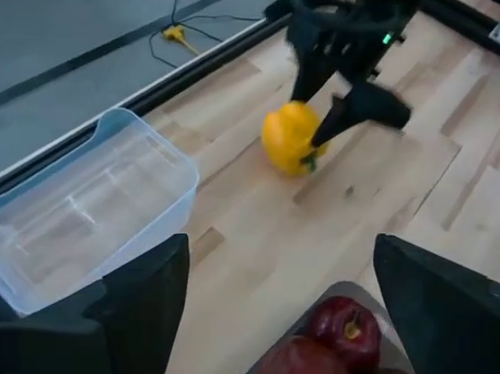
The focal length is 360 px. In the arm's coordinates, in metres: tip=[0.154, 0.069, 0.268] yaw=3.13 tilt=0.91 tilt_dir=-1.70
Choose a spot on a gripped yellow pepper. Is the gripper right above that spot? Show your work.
Gripped yellow pepper: pixel (291, 139)
Where the gripper would land: (221, 356)
Error right in the picture ≈ 0.067 m
Error up in the picture ≈ 0.225 m
Picture right, in the arm's axes = (cos(yaw), sin(yaw)) = (cos(3.13), sin(3.13)) = (-1.000, 0.012)
Picture up, in the arm's axes = (-sin(yaw), cos(yaw)) = (-0.012, -1.000)
Move = error right * picture right + error up * picture up = 0.067 * (-1.000, 0.012) + 0.225 * (-0.012, -1.000) = (-0.070, -0.224) m
New position = tip + move = (0.154, 0.069) + (-0.070, -0.224) = (0.084, -0.155) m
Length of the move = sqrt((-0.070)^2 + (-0.224)^2) = 0.235 m
Lined up (within 0.02 m)? 0.235 >= 0.02, so no
